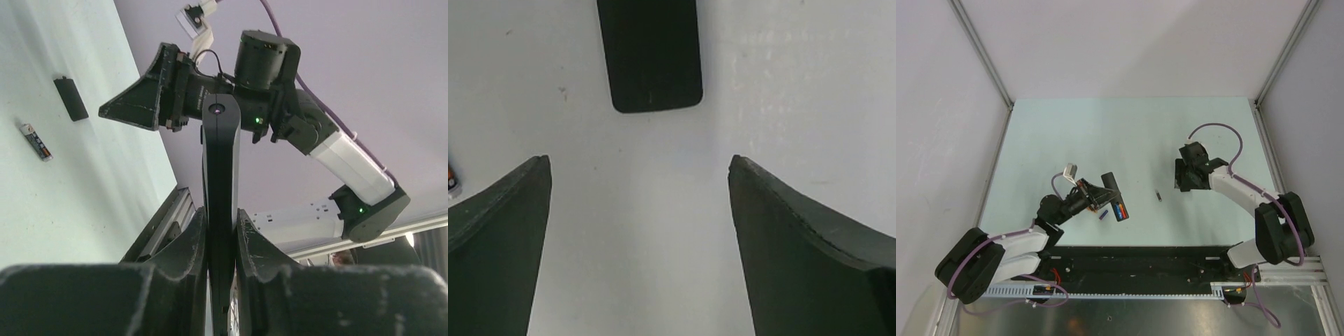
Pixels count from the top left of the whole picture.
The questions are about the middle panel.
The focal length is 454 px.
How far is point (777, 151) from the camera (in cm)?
19.9
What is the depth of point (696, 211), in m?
0.211
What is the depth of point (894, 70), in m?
0.184
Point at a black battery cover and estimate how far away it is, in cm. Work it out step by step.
Location: (649, 38)
Endpoints: (602, 39), (697, 30)
Size in pixels = sqrt((697 - 602)^2 + (39 - 30)^2) = 95 px
Physical size ≈ 3.8 cm
Depth = focal length * physical size / size in pixels = 454 * 3.8 / 95 = 18.2 cm
